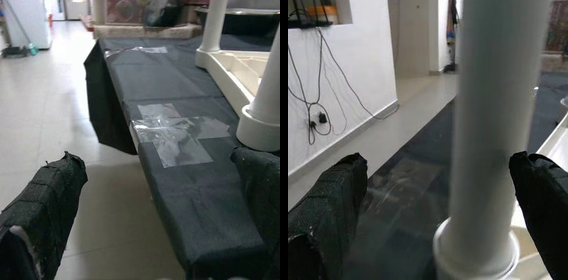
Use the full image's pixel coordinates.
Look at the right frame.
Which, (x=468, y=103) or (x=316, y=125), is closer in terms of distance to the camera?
(x=468, y=103)

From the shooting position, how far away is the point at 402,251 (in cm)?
19.5

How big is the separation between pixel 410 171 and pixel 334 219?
0.22m

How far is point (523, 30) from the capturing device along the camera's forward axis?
91mm

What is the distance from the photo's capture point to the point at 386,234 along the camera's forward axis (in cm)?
21.0

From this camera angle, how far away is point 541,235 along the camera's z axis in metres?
0.08

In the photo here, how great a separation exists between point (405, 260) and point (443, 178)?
11.1cm

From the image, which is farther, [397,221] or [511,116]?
[397,221]

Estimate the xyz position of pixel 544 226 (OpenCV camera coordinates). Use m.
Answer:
(0.037, 0.028, 0.077)

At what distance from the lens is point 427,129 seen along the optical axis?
39.1 centimetres

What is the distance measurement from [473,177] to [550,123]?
0.34 metres

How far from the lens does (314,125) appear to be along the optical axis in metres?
1.39

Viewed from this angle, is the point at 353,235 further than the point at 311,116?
No

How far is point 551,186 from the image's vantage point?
75mm

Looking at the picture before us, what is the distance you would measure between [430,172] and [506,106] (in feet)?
0.65

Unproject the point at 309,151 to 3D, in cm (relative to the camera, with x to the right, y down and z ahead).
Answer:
(-72.1, 7.3, 139.2)

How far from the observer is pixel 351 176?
0.270 ft
